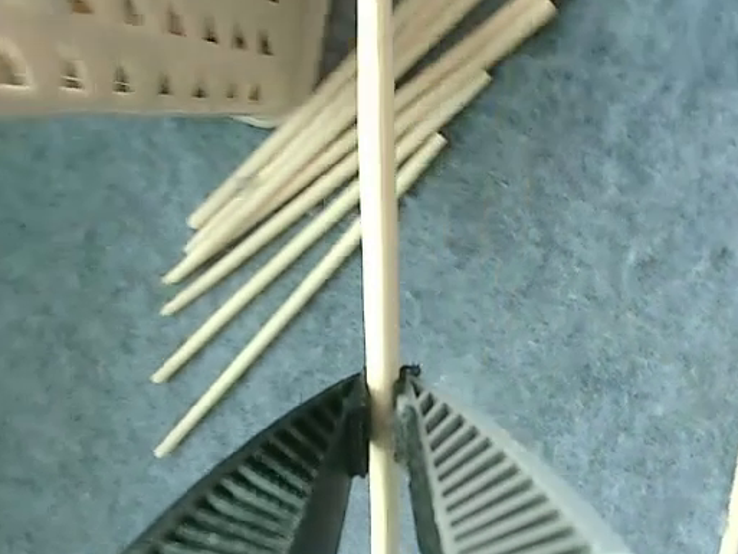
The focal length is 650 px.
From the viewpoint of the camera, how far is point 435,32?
21.7 cm

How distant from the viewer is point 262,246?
26.5 cm

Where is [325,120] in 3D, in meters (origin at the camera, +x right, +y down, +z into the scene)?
(-0.016, -0.057, 0.239)

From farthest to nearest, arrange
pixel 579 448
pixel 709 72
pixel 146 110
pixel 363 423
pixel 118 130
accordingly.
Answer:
pixel 118 130 → pixel 579 448 → pixel 709 72 → pixel 146 110 → pixel 363 423

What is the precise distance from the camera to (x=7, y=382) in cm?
33.3

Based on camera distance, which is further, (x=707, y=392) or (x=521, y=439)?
(x=521, y=439)

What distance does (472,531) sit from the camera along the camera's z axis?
0.284 feet

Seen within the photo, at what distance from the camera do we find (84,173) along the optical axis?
0.288 m

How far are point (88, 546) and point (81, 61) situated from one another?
0.915ft

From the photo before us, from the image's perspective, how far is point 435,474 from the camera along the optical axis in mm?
98

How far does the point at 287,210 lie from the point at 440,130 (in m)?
0.068

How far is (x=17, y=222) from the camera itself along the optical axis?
0.308m

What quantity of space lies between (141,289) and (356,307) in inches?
4.00

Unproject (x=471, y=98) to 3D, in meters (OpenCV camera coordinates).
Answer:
(0.035, -0.061, 0.221)

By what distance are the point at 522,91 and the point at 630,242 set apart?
0.062 m

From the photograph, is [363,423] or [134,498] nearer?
[363,423]

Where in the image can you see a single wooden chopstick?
[377,205]

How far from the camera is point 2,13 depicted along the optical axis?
0.120 meters

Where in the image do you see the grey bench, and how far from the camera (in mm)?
(610, 264), 216 mm
